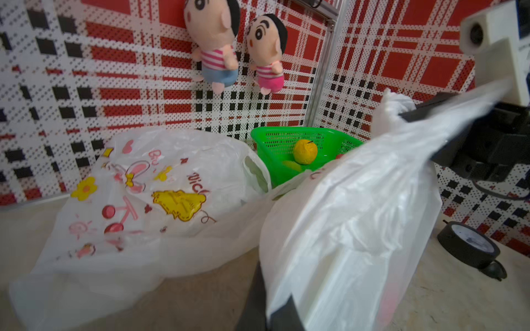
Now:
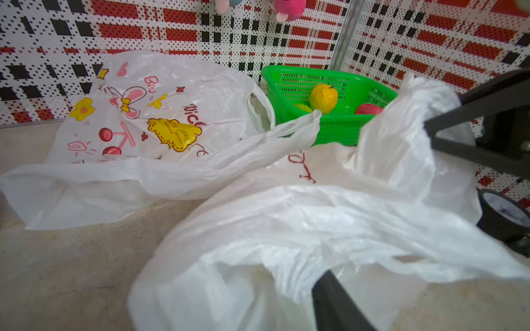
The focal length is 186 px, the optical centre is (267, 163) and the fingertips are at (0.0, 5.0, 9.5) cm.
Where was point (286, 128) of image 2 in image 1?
[284, 187]
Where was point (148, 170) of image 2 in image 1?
[169, 251]
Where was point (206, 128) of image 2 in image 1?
[209, 195]
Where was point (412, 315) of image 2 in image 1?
out of view
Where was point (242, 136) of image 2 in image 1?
[242, 198]
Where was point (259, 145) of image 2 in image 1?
[263, 208]
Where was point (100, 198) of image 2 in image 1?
[112, 286]
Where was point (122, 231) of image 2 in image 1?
[133, 318]
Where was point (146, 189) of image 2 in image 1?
[166, 270]
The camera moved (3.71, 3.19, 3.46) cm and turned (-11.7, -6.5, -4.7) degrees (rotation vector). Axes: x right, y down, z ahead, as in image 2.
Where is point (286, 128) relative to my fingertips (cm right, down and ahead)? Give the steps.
Match in image 1: (284, 187)
Lens distortion: small, but non-square pixels can throw off triangulation
Estimated depth ~ 30.1 cm
Right of the camera ~ 3.1 cm
Down from the camera ~ -5.3 cm
From the fingertips = (right, down, depth) - fingertips = (3.1, -5.3, 30.1) - (0.0, 5.0, 9.5) = (3.1, -10.3, 20.6) cm
Between the fingers? no
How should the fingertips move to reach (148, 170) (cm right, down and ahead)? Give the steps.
Match in image 1: (169, 251)
Lens distortion: small
Without the rotation = (169, 251) rotated by (11.7, 6.5, 4.7) degrees = (195, 199)
Disparity in x = 195 - 148 = 47 px
Pixels from centre = 195 - 267 = -72 px
Depth = (focal length * move right - pixels from centre * move ahead) / disparity = (186 * 3.71 - (-72) * 3.46) / 47 = (690.06 - (-249.12)) / 47 = 939.18 / 47 = 20.0 cm
Right of the camera = (x - centre x) * depth / focal length = (148 - 267) * 20.0 / 186 = -12.8 cm
Down from the camera = (y - centre y) * depth / focal length = (170 - 163) * 20.0 / 186 = 0.8 cm
From the fingertips = (right, down, depth) - fingertips = (-12.8, 0.8, 20.0) - (0.0, 5.0, 9.5) = (-12.8, -4.2, 10.5) cm
Between the fingers? no
